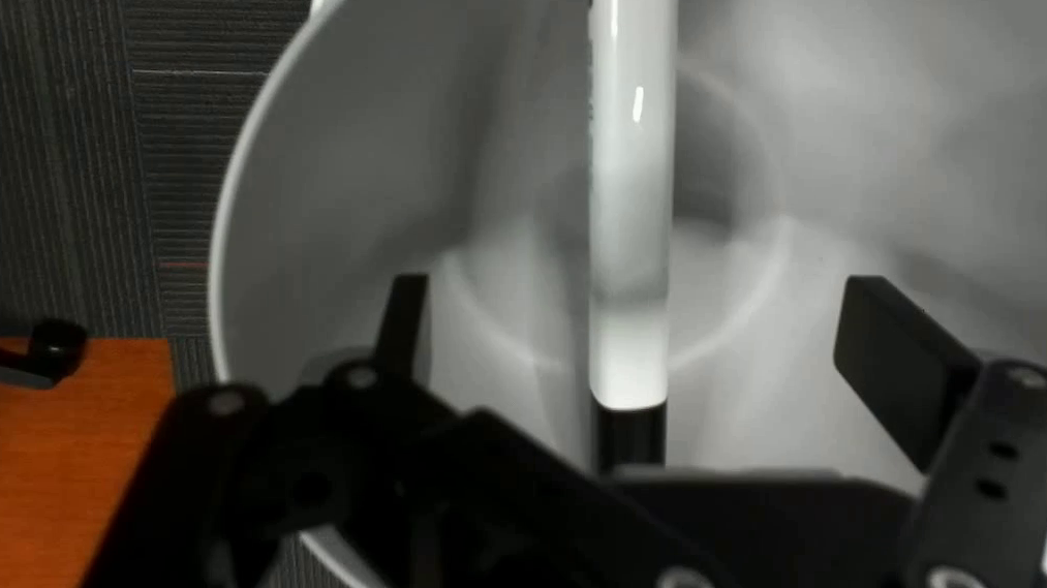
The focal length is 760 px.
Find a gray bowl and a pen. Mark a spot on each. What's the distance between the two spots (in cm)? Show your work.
Gray bowl: pixel (918, 51), depth ≈ 16.0 cm
Pen: pixel (630, 176), depth ≈ 17.1 cm
Offset across the image ≈ 6.4 cm
Depth offset = 17.1 - 16.0 = 1.1 cm
Total distance = √(offset across the image² + depth offset²) = √(6.4² + 1.1²) = 6.5 cm
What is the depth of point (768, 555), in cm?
8.3
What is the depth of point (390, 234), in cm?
18.6
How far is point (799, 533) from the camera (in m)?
0.086
